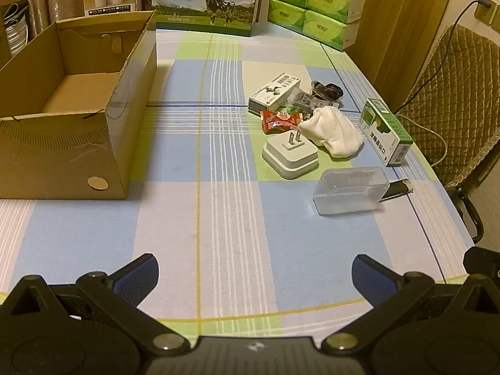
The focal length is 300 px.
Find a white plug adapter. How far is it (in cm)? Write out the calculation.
Location: (290, 157)
Edge pixels: (271, 135), (308, 171)
Apparent size = sqrt((308 - 271)^2 + (171 - 135)^2) = 52 px
Actual size ≈ 7.1 cm
Distance = focal length * actual size / apparent size = 300 * 7.1 / 52 = 41.0 cm
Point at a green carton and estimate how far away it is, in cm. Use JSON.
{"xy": [385, 131], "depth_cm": 43.5}
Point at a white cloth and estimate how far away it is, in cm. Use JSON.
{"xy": [333, 131], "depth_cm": 42.6}
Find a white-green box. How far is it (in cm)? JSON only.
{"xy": [274, 91], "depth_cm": 49.2}
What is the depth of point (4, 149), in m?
0.24
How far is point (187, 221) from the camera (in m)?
0.33
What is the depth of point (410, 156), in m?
0.47
